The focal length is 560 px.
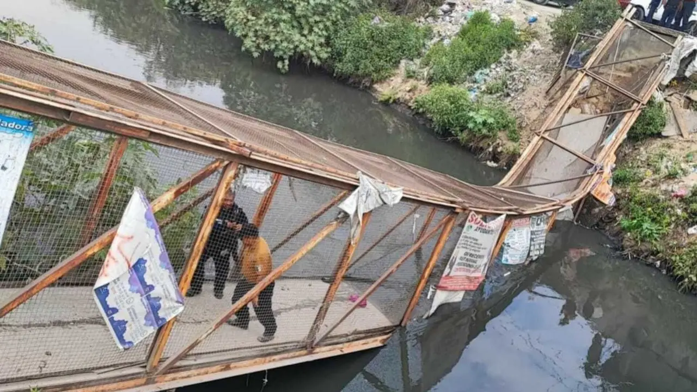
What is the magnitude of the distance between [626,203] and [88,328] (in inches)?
415

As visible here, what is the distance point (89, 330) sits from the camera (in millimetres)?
4582

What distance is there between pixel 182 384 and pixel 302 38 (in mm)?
14218

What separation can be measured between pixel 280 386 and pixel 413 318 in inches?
92.5

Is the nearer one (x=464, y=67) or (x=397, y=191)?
(x=397, y=191)

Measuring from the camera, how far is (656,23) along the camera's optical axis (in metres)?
15.0

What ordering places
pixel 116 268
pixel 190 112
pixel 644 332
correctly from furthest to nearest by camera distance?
1. pixel 644 332
2. pixel 190 112
3. pixel 116 268

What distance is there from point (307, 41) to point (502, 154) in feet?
23.5

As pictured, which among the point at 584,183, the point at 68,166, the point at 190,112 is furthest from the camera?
the point at 584,183

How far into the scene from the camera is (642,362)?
8.12 m

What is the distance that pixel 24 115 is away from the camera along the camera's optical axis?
178 inches

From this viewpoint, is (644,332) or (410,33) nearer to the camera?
(644,332)

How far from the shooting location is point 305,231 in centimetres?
675

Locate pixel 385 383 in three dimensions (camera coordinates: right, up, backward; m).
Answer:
(0.43, -2.16, -6.42)

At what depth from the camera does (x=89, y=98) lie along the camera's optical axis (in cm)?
353

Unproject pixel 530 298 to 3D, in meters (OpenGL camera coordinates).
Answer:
(3.01, -1.70, -9.23)

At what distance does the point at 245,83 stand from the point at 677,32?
462 inches

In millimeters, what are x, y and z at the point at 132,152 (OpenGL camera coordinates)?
(-2267, 459, -5832)

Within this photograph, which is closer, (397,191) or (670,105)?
(397,191)

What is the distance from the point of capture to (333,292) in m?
5.46

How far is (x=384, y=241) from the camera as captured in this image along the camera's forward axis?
6941 millimetres

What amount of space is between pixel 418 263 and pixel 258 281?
7.22ft

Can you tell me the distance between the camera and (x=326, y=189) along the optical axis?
231 inches
